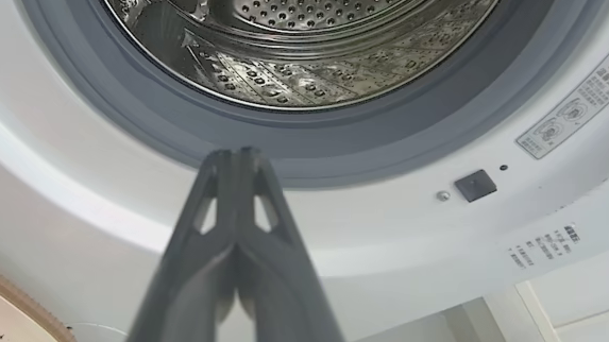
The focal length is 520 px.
Pixel (80, 33) and pixel (456, 334): which of them is farther from the lens?

Pixel (456, 334).

Depth estimate for pixel (114, 236), please. (Unit: mm) Roughly is fine.

413 millimeters.

distance from camera to pixel (102, 324) (mm)? Roughly is fine.

495 millimeters.

Of pixel (608, 31) and pixel (429, 177), which has the smaller depth?

Pixel (608, 31).

depth of pixel (399, 174)
(Unit: mm) Roughly is fine.

394 millimeters.

Straight-line distance, pixel (102, 324) to pixel (456, 334) (mm)? Roughly is fine.

1462 millimeters.

